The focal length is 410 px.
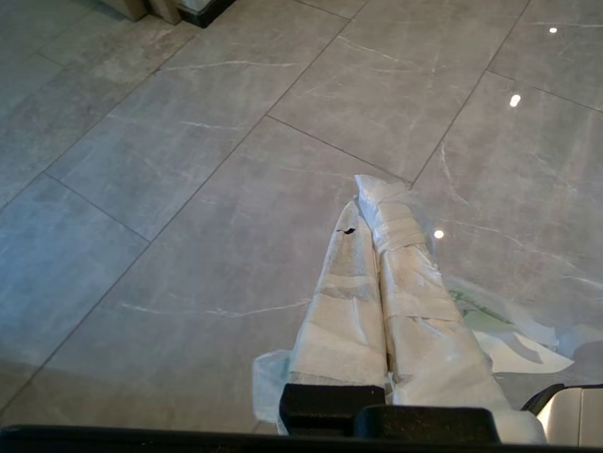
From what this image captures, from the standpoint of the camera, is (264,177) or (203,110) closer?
(264,177)

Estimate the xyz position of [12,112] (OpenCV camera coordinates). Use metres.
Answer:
(-0.764, -0.303, 1.138)

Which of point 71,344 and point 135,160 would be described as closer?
point 71,344

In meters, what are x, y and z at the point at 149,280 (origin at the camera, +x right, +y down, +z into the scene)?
(-0.307, 0.109, 0.848)

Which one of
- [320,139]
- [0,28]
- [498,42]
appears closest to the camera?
[320,139]

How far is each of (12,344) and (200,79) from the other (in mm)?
742

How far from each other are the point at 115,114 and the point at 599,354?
1.20 meters

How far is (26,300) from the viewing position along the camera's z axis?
86.4 centimetres

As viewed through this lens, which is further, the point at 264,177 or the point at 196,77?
the point at 196,77

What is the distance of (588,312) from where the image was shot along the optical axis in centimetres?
69.9

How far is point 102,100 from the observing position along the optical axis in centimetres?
111.7

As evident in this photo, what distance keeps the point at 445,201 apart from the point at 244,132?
502 millimetres

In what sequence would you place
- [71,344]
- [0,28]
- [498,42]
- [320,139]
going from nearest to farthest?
1. [71,344]
2. [320,139]
3. [498,42]
4. [0,28]

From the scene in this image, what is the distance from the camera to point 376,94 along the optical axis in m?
1.01

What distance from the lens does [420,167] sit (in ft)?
2.93

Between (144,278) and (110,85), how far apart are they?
60.0 centimetres

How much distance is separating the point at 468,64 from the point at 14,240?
1156 mm

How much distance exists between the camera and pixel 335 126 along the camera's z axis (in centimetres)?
97.6

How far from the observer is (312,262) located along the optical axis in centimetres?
81.7

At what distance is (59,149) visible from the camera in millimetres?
1053

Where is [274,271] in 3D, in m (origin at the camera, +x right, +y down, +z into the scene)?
(-0.053, 0.090, 0.820)

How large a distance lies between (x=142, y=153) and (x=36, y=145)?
0.29m

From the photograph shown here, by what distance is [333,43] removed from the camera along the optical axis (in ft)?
3.67
